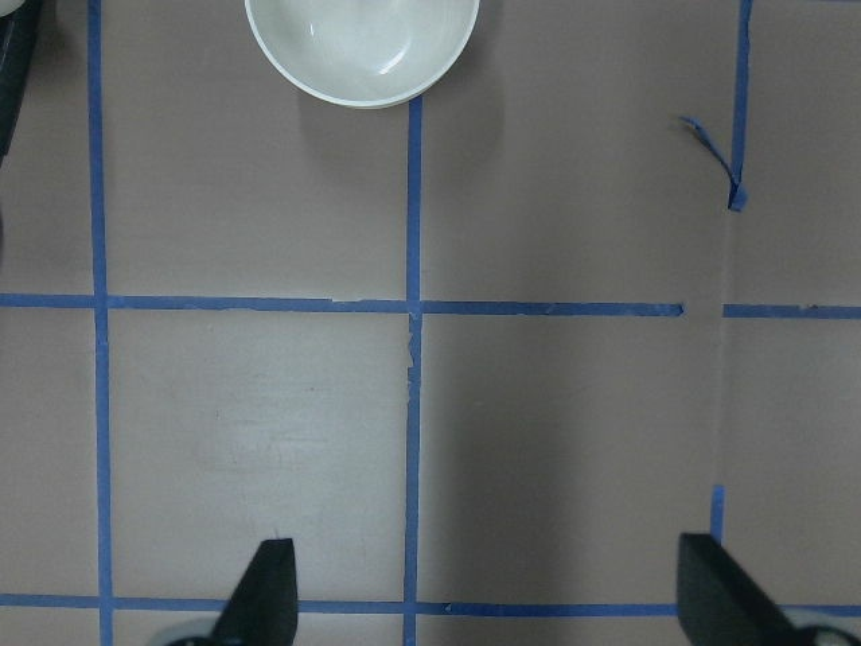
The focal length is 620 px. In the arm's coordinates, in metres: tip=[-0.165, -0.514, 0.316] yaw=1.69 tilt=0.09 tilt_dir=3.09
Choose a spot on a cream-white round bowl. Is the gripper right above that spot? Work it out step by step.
Cream-white round bowl: at (354, 53)
Spot straight below the gripper: (447, 389)
Gap right in the image ≈ -0.063 m
Gap up in the image ≈ 0.252 m
Image right, in the arm's axes = (cos(yaw), sin(yaw)) = (cos(1.69), sin(1.69)) = (-0.119, 0.993)
Image up, in the arm's axes = (-sin(yaw), cos(yaw)) = (-0.993, -0.119)
Move = gap right * image right + gap up * image up = -0.063 * (-0.119, 0.993) + 0.252 * (-0.993, -0.119) = (-0.243, -0.093) m
Target = tip + move = (-0.165, -0.514) + (-0.243, -0.093) = (-0.408, -0.607) m
Distance to move = sqrt((-0.243)^2 + (-0.093)^2) = 0.260 m
Lined up (within 0.02 m)? 0.260 >= 0.02, so no
